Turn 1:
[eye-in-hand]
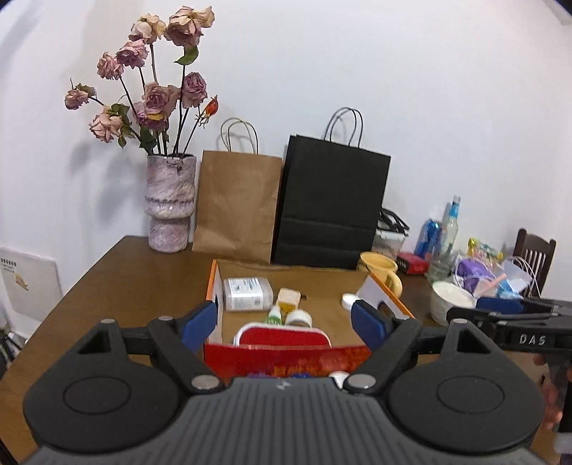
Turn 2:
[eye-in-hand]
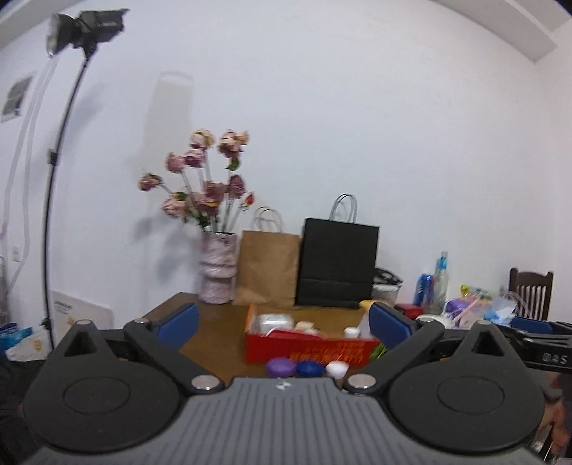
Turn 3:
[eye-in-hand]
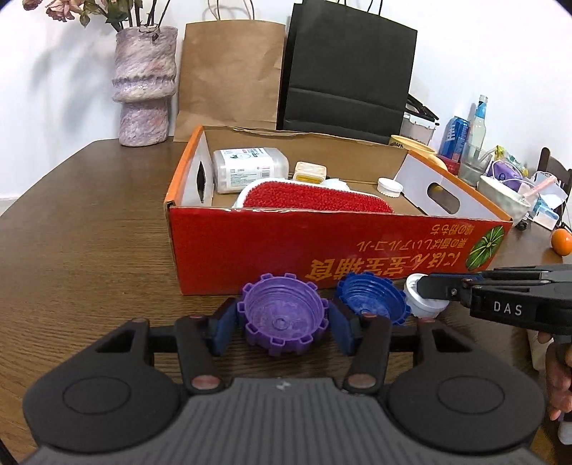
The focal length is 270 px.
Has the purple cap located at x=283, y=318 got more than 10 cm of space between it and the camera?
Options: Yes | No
Yes

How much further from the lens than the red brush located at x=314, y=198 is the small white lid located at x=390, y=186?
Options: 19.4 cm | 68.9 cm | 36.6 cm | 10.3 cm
19.4 cm

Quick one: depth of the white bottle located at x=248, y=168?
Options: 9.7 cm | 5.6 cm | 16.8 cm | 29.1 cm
29.1 cm

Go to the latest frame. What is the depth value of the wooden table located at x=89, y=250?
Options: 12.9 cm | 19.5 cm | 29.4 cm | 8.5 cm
19.5 cm

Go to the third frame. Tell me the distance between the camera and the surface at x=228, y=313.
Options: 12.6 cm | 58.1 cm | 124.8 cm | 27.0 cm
12.6 cm

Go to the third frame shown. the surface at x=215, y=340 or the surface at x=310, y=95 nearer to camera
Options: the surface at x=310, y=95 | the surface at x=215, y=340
the surface at x=215, y=340

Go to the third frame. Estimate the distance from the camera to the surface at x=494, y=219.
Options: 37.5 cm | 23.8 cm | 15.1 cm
23.8 cm

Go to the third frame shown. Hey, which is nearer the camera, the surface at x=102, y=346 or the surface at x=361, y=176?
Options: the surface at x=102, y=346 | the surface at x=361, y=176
the surface at x=102, y=346

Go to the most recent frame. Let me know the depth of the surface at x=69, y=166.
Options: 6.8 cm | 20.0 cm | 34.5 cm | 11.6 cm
34.5 cm

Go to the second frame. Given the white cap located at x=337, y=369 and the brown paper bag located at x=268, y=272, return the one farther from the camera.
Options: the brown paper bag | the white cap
the brown paper bag

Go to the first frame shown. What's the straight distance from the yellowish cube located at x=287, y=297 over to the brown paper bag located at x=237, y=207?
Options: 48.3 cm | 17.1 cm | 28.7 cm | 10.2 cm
28.7 cm

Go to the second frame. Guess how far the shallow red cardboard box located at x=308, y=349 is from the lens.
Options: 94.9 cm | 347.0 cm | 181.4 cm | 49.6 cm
49.6 cm

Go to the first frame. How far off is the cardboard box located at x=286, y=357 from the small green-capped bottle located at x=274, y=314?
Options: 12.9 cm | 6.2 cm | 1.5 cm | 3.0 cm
12.9 cm

